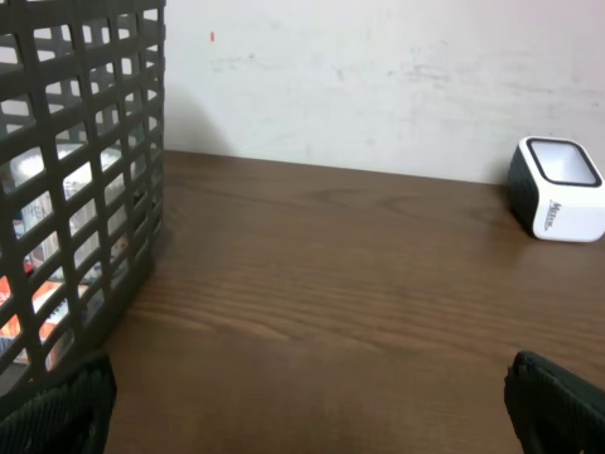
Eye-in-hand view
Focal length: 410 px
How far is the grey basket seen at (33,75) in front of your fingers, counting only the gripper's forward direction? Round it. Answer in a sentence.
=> The grey basket lies ahead of the gripper tips, along the gripper axis, by 4 inches.
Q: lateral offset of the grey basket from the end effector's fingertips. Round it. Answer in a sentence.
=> The left/right gap between the gripper fingers and the grey basket measures 5 inches to the left.
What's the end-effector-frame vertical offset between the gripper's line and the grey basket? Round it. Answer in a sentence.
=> Measured in the wrist cam image, the grey basket's vertical distance from the end effector's aim line is 2 inches up.
